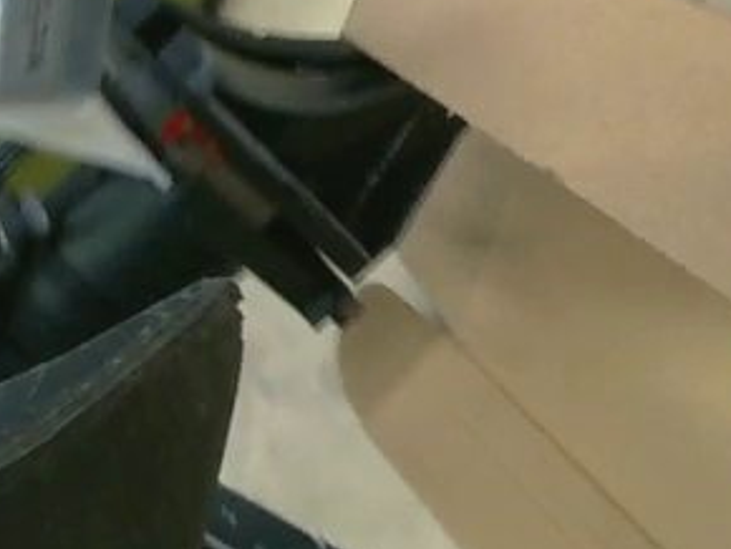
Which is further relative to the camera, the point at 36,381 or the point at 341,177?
the point at 341,177

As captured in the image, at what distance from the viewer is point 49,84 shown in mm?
217

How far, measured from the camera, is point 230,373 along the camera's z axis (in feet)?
0.502

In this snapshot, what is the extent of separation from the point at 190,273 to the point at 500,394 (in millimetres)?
135

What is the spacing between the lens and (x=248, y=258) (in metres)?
0.273

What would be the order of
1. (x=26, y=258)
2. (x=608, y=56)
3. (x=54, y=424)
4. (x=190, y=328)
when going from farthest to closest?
(x=26, y=258) → (x=608, y=56) → (x=190, y=328) → (x=54, y=424)

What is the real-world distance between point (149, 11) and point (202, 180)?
0.165 ft

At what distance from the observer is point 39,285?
273mm

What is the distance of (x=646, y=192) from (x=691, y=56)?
0.030 metres

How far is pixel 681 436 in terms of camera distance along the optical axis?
0.993 feet

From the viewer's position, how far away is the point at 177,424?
5.08 inches

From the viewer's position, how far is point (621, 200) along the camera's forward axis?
20.5 cm

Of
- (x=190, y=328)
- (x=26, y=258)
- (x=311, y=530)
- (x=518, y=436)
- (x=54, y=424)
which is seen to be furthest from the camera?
(x=311, y=530)

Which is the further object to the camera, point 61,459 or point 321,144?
point 321,144

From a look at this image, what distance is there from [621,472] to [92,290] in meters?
0.172

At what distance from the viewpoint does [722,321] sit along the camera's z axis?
11.50 inches

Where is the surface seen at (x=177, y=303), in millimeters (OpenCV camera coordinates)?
(-24, 3, 136)

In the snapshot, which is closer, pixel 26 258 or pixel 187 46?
pixel 187 46

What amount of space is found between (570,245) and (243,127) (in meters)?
0.137

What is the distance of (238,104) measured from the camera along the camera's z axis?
0.253m

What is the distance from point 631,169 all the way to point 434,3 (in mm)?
84

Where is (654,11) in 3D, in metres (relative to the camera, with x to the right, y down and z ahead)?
(0.062, -0.057, 0.204)

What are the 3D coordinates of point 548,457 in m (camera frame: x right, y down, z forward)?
(0.063, 0.062, 0.340)
